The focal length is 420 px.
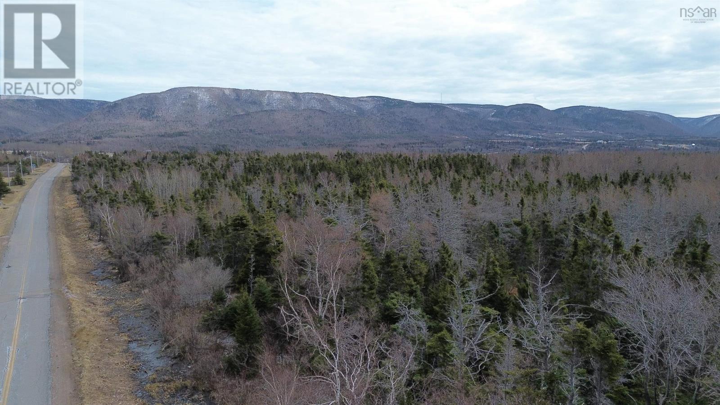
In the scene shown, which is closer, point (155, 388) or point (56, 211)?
point (155, 388)

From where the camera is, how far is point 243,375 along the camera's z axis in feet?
79.2

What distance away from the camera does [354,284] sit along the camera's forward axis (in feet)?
88.5

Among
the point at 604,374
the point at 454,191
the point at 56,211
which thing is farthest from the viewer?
the point at 56,211

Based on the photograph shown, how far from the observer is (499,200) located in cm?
4975

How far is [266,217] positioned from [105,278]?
19002 mm

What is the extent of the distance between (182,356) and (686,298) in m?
26.3

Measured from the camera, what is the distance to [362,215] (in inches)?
1594

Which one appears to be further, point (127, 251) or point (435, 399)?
point (127, 251)

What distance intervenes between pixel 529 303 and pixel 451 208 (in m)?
22.4

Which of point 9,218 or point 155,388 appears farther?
point 9,218

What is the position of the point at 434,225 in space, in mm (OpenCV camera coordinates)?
(6852, 2119, 38688)

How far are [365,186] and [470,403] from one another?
3829 centimetres

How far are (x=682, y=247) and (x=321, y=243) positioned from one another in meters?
22.0

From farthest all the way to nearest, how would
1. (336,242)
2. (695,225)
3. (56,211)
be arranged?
(56,211) → (695,225) → (336,242)

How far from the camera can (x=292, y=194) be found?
5388 centimetres

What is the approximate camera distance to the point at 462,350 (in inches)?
756

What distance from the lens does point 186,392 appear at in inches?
923

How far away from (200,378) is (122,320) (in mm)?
11739

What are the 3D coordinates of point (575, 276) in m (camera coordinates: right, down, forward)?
(13.62, 4.71, 26.77)

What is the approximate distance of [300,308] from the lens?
23.9 m

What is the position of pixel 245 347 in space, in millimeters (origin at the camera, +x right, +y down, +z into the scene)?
(-6645, 8427, 24641)

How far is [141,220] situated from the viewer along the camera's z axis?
40.3m
